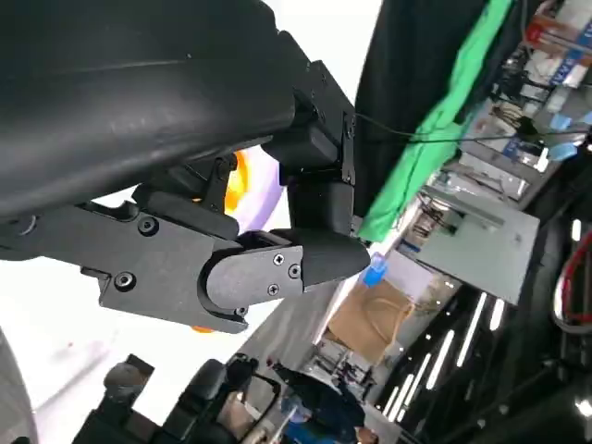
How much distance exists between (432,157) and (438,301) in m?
4.612

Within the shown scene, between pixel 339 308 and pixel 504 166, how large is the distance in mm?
4702

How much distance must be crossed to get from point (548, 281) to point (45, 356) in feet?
15.149

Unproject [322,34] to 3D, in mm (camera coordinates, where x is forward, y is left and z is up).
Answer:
(402, -24, 210)

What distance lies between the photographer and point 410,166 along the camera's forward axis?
85.0cm

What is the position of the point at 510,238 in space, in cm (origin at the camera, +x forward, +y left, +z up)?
(132.9, -76.8, -5.4)

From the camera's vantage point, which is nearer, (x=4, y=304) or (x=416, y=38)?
(x=4, y=304)

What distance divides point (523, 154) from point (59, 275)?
5.810 m

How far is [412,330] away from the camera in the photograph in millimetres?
5074

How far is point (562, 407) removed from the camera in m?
2.802

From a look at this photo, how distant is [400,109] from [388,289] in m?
0.838

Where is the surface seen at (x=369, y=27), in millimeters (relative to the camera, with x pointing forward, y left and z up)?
(497, -94, 271)

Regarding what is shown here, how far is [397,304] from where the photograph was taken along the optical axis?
4.578 ft

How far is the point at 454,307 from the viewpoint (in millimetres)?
4824

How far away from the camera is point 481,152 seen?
5.284m

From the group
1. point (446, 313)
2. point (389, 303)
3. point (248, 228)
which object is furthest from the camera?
point (446, 313)

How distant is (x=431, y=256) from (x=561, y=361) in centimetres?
273.2

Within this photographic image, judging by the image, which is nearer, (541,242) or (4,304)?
(4,304)

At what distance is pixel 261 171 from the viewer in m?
0.421

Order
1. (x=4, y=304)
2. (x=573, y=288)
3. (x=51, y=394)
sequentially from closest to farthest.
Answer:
(x=4, y=304)
(x=51, y=394)
(x=573, y=288)

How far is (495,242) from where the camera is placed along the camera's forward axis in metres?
1.317

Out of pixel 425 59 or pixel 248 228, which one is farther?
pixel 425 59

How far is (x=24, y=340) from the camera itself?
0.859ft
